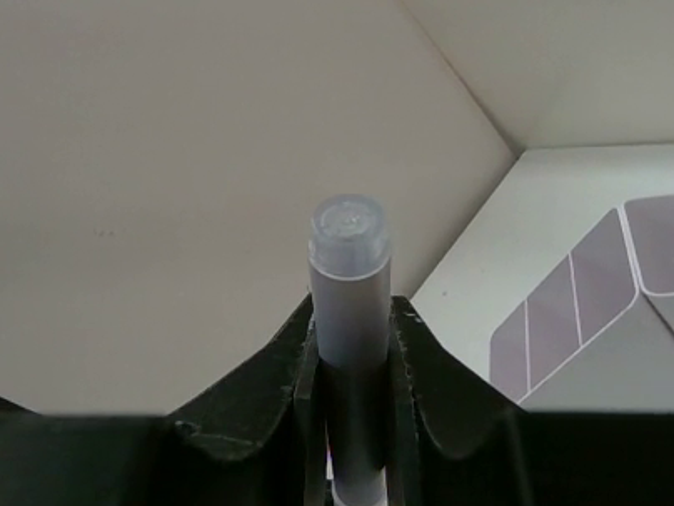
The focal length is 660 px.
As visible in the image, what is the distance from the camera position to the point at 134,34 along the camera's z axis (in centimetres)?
63.9

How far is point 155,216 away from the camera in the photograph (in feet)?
2.19

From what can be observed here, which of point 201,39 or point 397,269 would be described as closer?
point 201,39

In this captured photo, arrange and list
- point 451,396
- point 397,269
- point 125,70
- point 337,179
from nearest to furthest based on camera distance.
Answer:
point 451,396 < point 125,70 < point 337,179 < point 397,269

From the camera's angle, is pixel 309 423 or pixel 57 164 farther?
pixel 57 164

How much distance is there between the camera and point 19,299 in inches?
24.30

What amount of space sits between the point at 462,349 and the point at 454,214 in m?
0.23

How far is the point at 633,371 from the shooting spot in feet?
1.32

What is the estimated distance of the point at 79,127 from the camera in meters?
0.62

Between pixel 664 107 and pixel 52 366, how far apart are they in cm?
64.5

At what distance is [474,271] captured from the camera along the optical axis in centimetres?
75.1

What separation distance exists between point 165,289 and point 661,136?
0.53 metres

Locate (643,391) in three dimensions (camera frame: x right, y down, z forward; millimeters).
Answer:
(193, 87, 412)

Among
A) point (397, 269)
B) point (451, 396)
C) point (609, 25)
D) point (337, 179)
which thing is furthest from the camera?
point (397, 269)

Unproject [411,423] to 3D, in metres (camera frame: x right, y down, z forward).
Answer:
(0.009, 0.021, 0.081)

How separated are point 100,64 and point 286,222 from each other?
0.819ft

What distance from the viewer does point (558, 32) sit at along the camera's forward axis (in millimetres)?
644

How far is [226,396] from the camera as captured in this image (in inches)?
3.52

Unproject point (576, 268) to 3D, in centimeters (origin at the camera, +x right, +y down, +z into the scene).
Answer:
(16.8, 1.0, 45.8)

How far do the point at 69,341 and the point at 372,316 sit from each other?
0.61 metres

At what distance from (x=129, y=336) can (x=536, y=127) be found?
1.733ft

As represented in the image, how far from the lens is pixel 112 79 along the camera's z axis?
0.63 meters

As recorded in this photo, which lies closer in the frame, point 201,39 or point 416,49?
point 201,39
